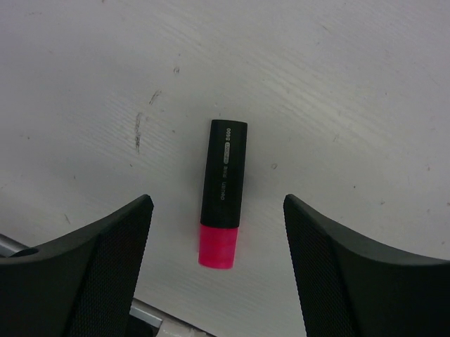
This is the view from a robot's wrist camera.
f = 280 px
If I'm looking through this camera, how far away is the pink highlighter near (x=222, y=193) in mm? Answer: 182
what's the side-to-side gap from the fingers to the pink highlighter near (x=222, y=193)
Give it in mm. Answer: 4 right
